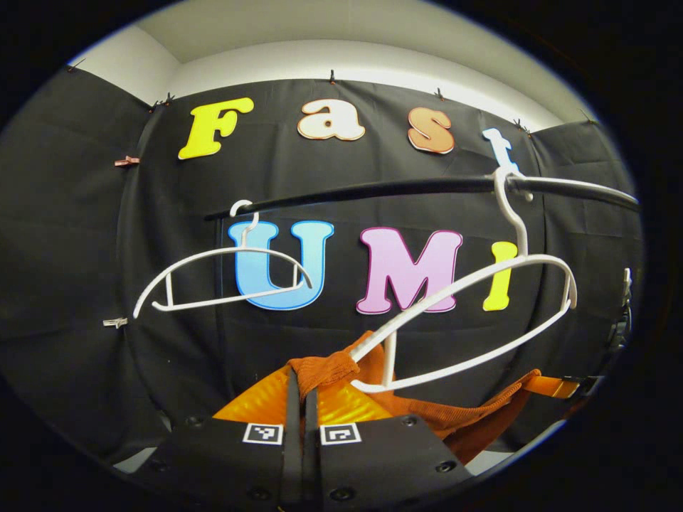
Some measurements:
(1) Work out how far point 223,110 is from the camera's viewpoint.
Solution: About 65.0 centimeters.
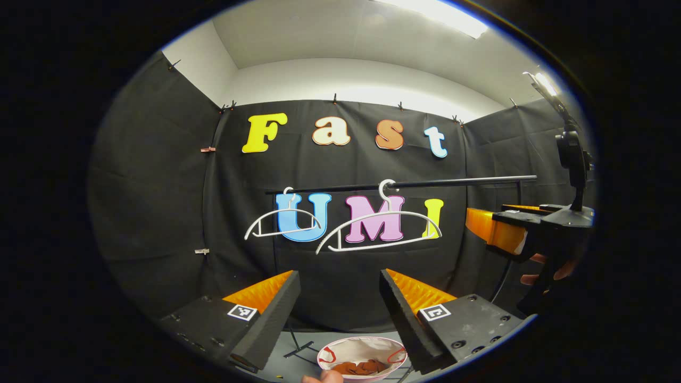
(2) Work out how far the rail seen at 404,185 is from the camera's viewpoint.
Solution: About 41.8 centimeters.
